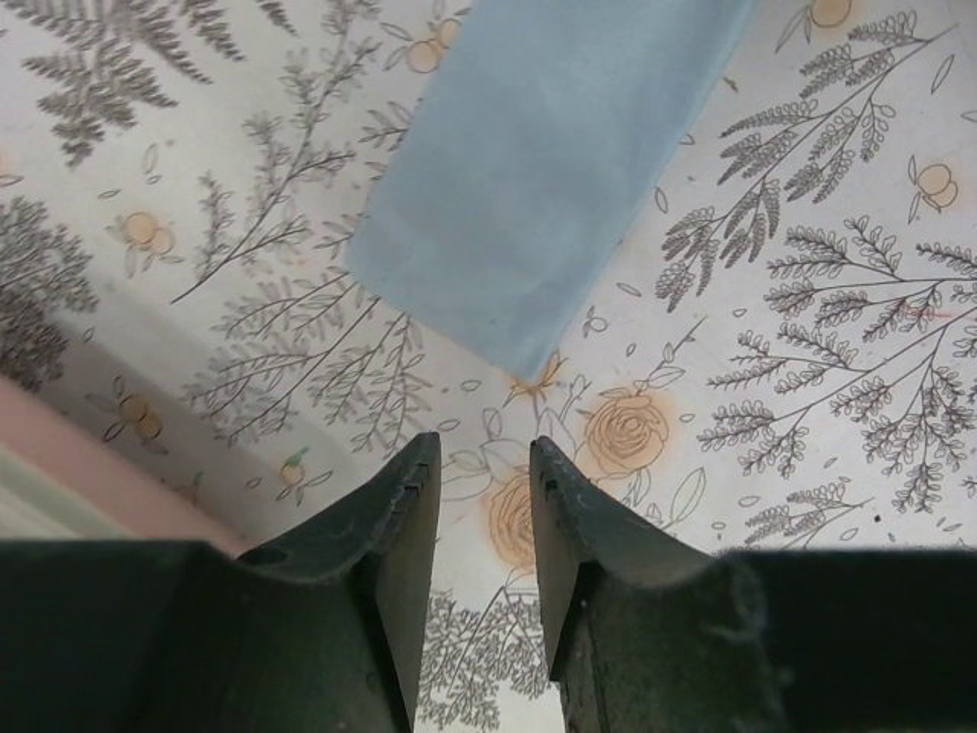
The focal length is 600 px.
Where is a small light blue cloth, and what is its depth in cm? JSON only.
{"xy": [557, 110], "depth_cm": 17.9}
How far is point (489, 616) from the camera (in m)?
0.21
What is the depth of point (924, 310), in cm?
18.7
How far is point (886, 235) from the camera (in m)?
0.18
